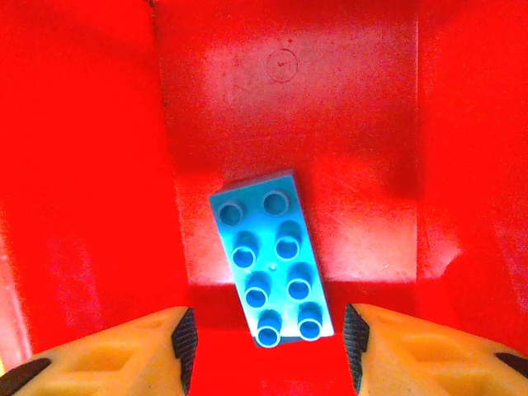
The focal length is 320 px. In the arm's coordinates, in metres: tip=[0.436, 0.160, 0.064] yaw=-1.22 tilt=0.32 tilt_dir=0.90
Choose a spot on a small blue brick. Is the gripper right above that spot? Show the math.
Small blue brick: pixel (259, 218)
Going straight down, the gripper lands at: (281, 282)
Error right in the picture ≈ -0.007 m
Error up in the picture ≈ 0.024 m
Picture right, in the arm's axes = (cos(yaw), sin(yaw)) = (cos(-1.22), sin(-1.22)) = (0.344, -0.939)
Picture up, in the arm's axes = (-sin(yaw), cos(yaw)) = (0.939, 0.344)
Move = error right * picture right + error up * picture up = -0.007 * (0.344, -0.939) + 0.024 * (0.939, 0.344) = (0.020, 0.015) m
New position = tip + move = (0.436, 0.160) + (0.020, 0.015) = (0.456, 0.175) m
Distance to move = sqrt(0.020^2 + 0.015^2) = 0.025 m
Lined up (within 0.02 m)? 0.025 >= 0.02, so no
